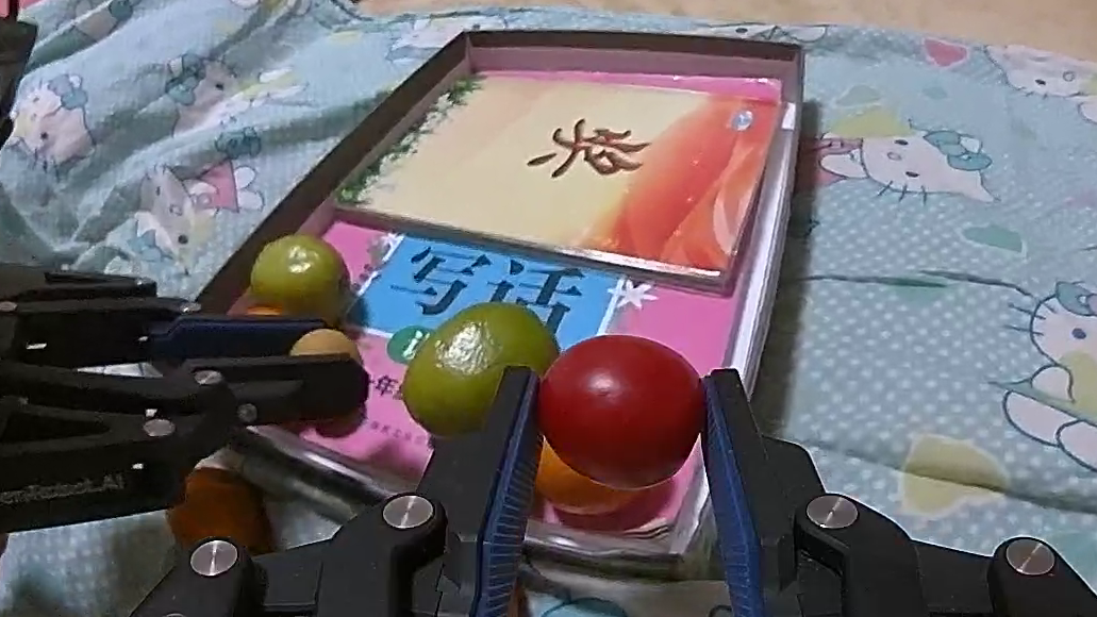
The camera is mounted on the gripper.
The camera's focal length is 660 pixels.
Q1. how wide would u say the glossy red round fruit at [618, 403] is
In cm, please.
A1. 2.8

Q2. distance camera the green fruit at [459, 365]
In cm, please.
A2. 19.7

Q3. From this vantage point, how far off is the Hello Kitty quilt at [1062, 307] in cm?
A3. 22.1

